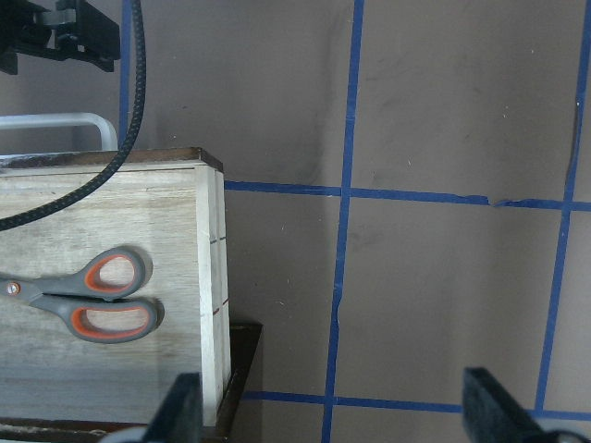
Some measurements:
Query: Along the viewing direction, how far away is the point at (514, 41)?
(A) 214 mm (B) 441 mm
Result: B
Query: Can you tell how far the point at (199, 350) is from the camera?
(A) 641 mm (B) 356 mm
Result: B
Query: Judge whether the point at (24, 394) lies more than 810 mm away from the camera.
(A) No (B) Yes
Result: A
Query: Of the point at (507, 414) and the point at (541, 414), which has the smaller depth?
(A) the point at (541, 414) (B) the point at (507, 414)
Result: B
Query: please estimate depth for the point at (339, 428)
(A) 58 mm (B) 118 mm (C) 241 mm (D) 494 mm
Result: D
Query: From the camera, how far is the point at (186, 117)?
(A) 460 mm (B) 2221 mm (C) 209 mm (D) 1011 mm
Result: A
